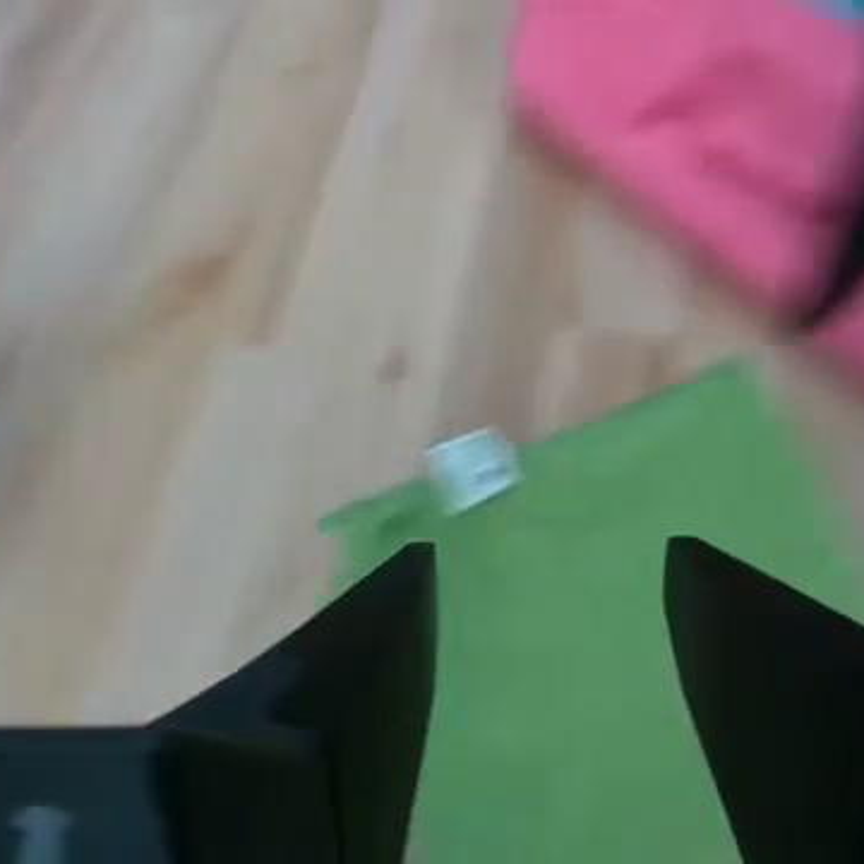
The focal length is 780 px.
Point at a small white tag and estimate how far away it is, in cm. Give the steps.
Pixel: (476, 469)
Edges: (437, 484), (515, 447)
Apparent span = √((515 - 437)² + (484 - 447)²) = 86 px
Real span ≈ 3.0 cm
Depth = focal length · real span / apparent span = 780 · 3.0 / 86 = 27.2 cm
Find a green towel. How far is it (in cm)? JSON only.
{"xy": [567, 769], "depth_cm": 23.3}
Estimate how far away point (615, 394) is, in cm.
28.1
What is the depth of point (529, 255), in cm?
30.8
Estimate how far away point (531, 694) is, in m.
0.24
